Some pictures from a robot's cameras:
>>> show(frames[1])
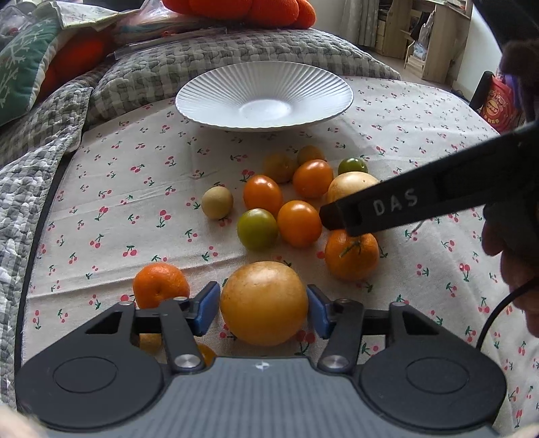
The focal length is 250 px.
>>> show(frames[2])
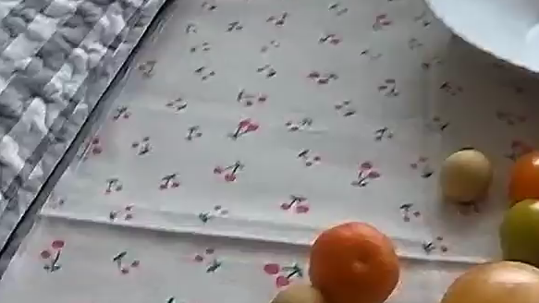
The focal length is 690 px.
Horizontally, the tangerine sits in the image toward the right.
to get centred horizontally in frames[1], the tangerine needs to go right.
